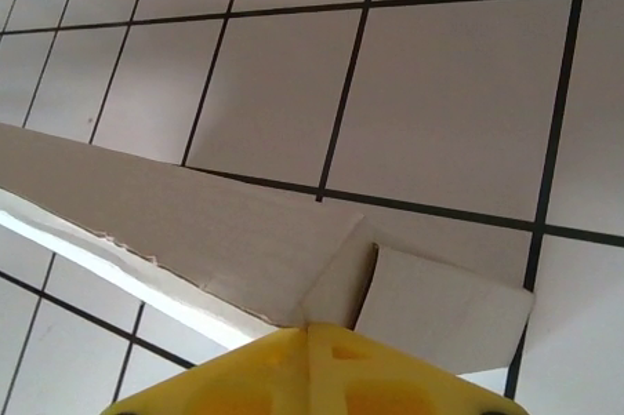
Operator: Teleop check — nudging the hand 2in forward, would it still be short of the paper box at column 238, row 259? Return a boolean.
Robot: False
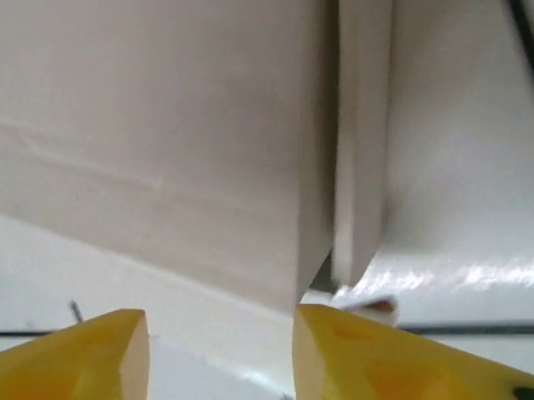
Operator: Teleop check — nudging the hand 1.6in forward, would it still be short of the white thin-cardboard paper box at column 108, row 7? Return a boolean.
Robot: True
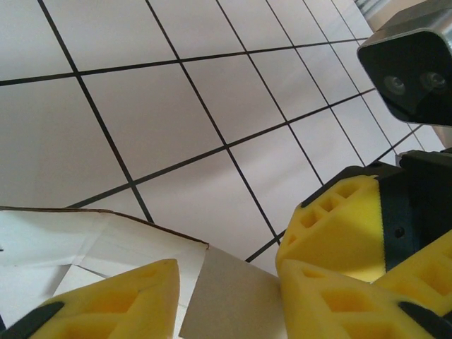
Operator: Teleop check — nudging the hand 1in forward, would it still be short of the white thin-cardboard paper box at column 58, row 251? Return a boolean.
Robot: True
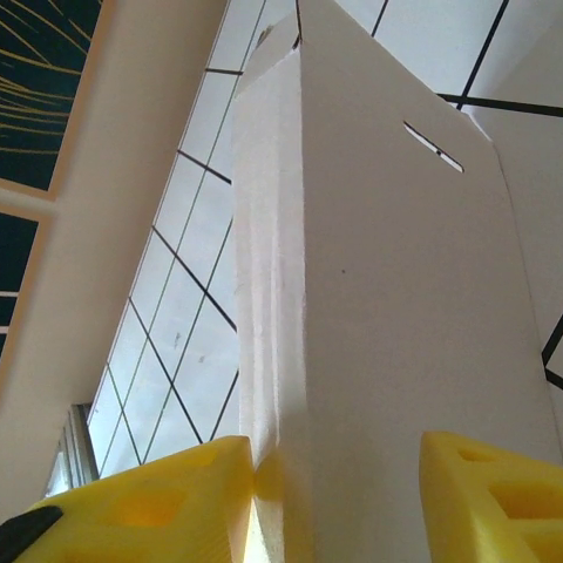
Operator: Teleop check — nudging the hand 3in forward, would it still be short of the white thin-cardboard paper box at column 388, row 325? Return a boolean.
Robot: False
